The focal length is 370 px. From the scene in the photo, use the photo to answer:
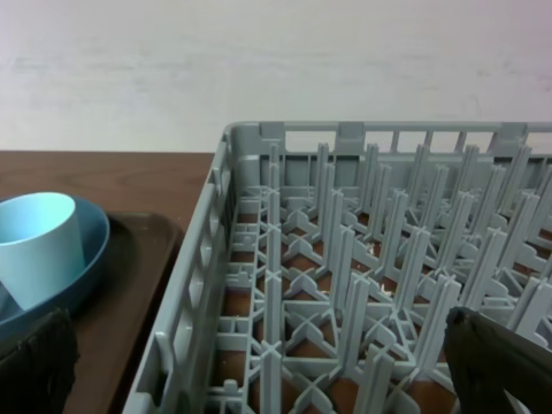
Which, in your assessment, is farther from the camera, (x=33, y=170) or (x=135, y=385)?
(x=33, y=170)

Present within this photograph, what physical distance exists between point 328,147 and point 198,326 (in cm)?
28.5

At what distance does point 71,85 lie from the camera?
1.849 ft

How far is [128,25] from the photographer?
1.708 ft

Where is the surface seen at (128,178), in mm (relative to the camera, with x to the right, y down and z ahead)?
(-217, -41, 534)

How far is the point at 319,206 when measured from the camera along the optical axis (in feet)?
1.49

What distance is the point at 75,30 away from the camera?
20.59 inches

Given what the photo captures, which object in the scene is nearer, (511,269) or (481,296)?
(481,296)

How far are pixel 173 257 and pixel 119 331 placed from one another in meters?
0.10

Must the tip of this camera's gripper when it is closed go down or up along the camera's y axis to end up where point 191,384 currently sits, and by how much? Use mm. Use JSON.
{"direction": "down", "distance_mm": 69}

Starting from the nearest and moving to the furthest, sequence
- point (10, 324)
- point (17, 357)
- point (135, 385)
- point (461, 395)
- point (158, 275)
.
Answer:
point (17, 357) < point (461, 395) < point (135, 385) < point (10, 324) < point (158, 275)

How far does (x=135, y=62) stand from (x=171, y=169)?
16.9cm

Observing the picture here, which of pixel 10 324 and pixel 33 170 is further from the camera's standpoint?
pixel 33 170

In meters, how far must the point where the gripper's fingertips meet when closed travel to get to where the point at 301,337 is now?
0.21

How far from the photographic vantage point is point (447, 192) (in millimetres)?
451

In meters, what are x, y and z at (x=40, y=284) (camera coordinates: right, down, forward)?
(-0.183, 0.061, 0.278)

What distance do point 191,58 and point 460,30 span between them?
1.240ft

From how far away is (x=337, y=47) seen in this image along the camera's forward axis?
53.4 centimetres

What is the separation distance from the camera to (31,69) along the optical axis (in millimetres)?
552

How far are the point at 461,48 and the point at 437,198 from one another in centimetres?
26.7

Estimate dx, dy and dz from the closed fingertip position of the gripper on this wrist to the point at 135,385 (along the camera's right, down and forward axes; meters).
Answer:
(-0.053, 0.041, 0.058)

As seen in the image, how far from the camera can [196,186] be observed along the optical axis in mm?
517

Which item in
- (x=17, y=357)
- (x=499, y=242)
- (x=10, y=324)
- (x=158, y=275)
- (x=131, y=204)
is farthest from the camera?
(x=131, y=204)

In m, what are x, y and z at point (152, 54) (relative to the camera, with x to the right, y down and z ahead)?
(-0.184, -0.226, 0.540)

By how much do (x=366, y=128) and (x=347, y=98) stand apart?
0.460 feet

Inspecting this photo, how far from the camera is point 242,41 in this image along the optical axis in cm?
53.1

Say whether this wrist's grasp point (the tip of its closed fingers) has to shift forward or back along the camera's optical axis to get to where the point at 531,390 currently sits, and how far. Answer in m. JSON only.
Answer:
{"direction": "back", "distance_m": 0.025}
